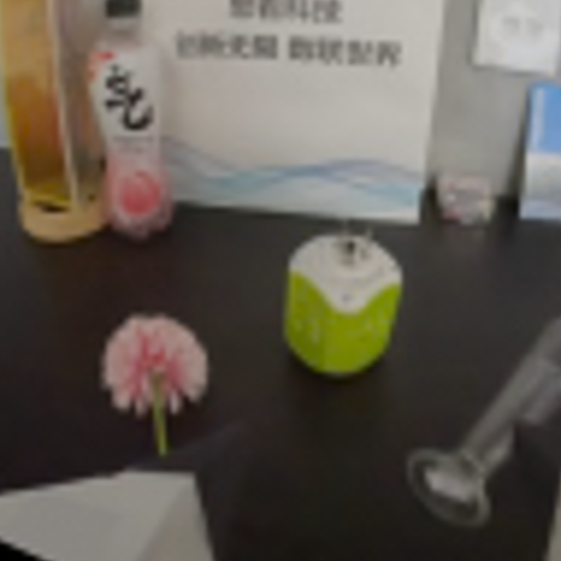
- In terms of distance from the camera, does the point at (x=534, y=97) exceed the green universal adapter near (x=339, y=304)?
- Yep
- Where along the depth axis is the point at (x=67, y=67), counting from the camera (centimeters)?
- 37.4 cm
- Please report the distance between the lens and the point at (x=510, y=487). In centimeters, please.
- 24.0 cm
- What distance is the point at (x=85, y=369) from the camera at (centimeters)?
- 31.9 cm
- Along the viewing direction, how far away is the point at (x=209, y=392) (centimeters)?
- 30.8 cm
- Calculate the distance from the green universal adapter near (x=339, y=304) to the point at (x=67, y=67). In centimeters, please.
- 29.5 cm
